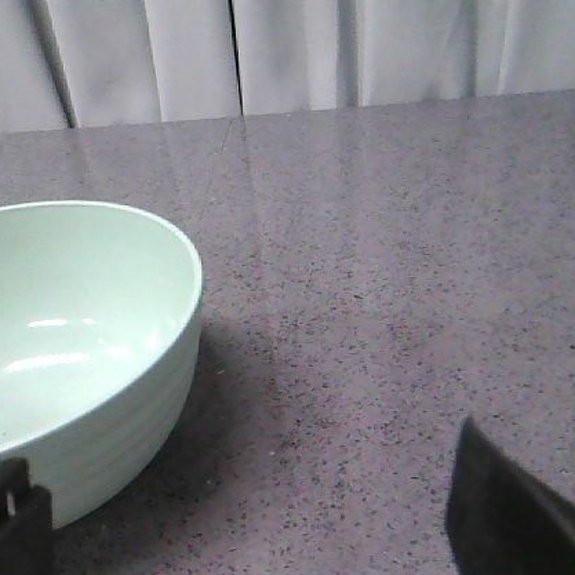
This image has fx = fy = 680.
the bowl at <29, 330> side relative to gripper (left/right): left
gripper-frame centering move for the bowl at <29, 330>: left: 12.2 cm / down: 7.5 cm
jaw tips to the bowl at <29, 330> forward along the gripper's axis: 26.7 cm
